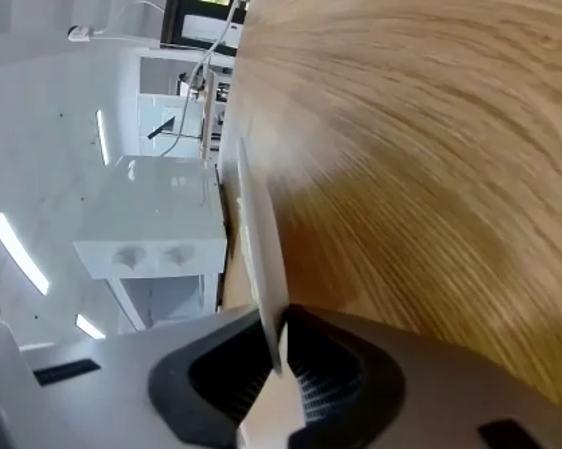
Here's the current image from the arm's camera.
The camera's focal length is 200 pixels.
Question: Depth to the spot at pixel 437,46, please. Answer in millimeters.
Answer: 46 mm.

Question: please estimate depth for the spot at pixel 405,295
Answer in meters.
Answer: 0.070 m.

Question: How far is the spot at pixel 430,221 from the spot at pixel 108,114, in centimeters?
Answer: 585.3 cm.

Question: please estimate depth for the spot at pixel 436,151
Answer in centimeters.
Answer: 5.5 cm.

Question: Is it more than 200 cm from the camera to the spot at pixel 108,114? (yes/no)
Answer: Yes.

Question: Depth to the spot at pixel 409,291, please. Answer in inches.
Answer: 2.7 in.

